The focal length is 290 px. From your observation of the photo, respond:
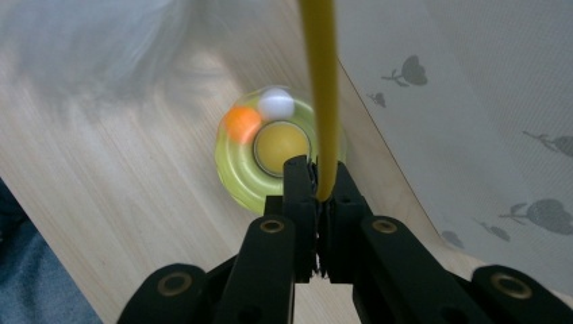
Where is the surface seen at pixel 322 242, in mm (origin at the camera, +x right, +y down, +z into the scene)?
(11, 24, 87)

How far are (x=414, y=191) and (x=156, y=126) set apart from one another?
0.217m

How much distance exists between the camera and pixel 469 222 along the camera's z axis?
7.99 inches

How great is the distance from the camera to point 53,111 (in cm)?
21.6

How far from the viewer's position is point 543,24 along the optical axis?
101 millimetres

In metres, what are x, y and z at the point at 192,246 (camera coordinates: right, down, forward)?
(-0.073, 0.066, 0.228)

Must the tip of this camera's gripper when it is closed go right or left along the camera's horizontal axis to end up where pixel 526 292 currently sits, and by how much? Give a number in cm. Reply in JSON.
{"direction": "right", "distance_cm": 3.6}

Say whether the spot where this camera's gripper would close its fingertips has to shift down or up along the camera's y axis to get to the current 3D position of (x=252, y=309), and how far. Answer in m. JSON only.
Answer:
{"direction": "down", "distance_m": 0.019}

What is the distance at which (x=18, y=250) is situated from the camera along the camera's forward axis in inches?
10.21

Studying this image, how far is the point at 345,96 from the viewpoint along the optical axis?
24.8 centimetres

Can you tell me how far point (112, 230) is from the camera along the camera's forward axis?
22.0cm

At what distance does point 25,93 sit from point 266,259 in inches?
9.88

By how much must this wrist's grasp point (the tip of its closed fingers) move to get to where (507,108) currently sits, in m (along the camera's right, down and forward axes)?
(0.089, -0.030, 0.017)

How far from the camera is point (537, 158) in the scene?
0.130 meters

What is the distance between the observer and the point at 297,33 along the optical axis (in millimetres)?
243

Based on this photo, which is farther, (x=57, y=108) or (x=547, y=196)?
(x=57, y=108)

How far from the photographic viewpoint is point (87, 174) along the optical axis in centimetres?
21.8

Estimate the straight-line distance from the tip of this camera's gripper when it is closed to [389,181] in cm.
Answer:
16.2

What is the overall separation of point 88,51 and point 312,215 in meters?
0.230

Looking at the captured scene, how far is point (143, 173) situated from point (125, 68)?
8.2cm

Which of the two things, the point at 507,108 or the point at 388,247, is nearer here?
the point at 388,247

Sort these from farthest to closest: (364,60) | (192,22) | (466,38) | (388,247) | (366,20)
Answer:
(192,22)
(364,60)
(366,20)
(466,38)
(388,247)

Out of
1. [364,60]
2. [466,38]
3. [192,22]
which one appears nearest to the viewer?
[466,38]

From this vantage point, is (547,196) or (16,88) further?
(16,88)

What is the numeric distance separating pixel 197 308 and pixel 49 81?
0.245 m

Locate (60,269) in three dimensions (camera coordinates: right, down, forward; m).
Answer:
(-0.198, 0.094, 0.255)

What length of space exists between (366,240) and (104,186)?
0.216 metres
